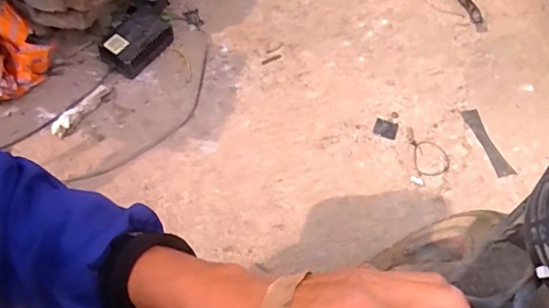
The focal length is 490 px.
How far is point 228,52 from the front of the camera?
1136 millimetres

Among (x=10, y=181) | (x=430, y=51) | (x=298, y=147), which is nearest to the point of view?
(x=10, y=181)

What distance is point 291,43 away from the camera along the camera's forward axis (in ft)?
3.77

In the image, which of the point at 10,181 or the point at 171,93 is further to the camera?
the point at 171,93

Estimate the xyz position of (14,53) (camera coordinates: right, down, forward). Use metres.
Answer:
(-0.515, -0.200, 0.999)

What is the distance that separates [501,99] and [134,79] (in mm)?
804

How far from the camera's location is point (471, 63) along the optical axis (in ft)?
3.71

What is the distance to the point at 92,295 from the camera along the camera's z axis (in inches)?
12.96

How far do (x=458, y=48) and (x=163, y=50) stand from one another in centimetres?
67.6

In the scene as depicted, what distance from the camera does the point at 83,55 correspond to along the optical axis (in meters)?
1.10

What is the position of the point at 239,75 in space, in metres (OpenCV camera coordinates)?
(-0.077, -0.174, 1.103)

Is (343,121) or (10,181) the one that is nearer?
(10,181)

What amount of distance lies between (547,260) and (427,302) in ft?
0.25

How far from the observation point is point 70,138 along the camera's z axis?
3.258 feet

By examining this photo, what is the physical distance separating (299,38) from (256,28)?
104mm

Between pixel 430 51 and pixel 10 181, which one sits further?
pixel 430 51

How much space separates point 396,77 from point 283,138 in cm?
30.5

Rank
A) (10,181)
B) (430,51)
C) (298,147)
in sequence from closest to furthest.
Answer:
(10,181) < (298,147) < (430,51)

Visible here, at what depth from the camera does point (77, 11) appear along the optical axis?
3.155ft

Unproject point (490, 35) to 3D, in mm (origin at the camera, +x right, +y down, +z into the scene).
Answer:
(512, -282, 1168)

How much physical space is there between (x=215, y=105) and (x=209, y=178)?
0.17 metres

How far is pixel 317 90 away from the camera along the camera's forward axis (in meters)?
1.09

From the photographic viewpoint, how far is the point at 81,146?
0.99 m
